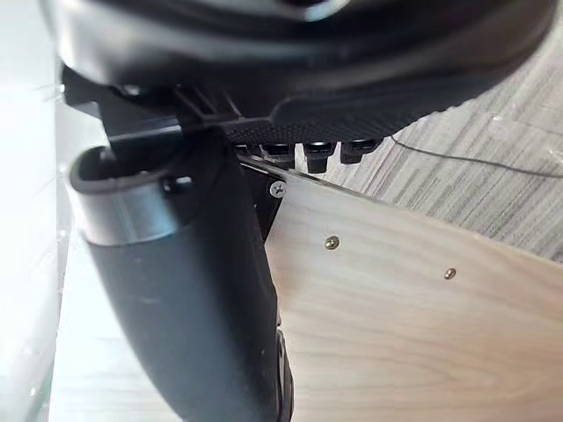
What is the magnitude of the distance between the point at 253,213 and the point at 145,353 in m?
0.041

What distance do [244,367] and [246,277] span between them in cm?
2.3

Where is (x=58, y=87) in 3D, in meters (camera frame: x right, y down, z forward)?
(-0.128, -0.071, 0.145)

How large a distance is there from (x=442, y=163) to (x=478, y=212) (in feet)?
0.708

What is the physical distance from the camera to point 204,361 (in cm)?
6.1

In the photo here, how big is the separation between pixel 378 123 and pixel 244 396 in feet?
0.251

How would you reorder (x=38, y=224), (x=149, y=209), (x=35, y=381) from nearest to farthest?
(x=149, y=209) < (x=38, y=224) < (x=35, y=381)

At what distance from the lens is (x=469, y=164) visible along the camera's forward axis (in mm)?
881

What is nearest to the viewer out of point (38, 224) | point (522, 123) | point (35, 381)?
point (38, 224)

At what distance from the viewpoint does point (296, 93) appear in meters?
0.050

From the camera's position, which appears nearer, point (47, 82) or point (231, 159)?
point (231, 159)

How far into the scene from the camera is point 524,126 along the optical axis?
0.784 m

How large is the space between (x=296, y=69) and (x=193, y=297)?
4.8cm

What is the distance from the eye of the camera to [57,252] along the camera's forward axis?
0.168 m

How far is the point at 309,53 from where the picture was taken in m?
0.044

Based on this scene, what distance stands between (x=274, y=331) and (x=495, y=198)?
3.421ft

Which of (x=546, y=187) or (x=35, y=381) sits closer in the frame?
(x=35, y=381)

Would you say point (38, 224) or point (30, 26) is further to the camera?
point (38, 224)

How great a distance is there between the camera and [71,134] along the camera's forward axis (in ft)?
0.479

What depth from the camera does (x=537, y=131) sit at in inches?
30.34

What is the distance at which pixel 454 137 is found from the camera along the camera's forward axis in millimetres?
854

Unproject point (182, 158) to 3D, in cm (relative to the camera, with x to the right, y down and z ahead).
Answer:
(-2.0, -1.1, 5.1)

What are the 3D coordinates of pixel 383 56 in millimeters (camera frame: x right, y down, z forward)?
(16, -27, 45)
